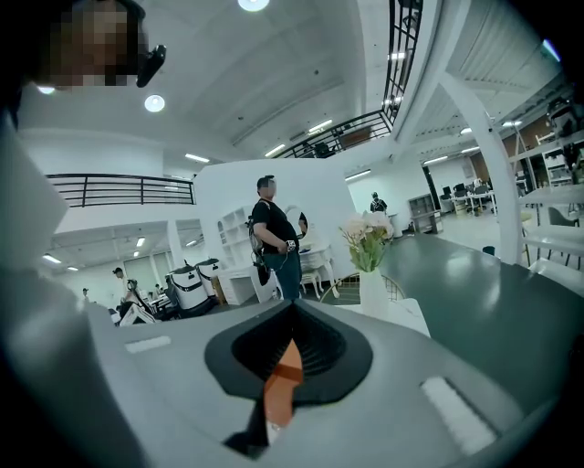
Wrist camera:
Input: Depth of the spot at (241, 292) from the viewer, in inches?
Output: Estimated at 101.9 inches.
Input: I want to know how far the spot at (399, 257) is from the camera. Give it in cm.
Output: Approximately 244.0 centimeters.
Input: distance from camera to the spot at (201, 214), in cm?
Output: Roughly 340.8 centimeters.
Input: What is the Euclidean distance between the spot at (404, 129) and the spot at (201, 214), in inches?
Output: About 213.9 inches.
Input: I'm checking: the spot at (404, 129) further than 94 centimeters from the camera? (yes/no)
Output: yes
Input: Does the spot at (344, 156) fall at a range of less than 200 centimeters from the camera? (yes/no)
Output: no
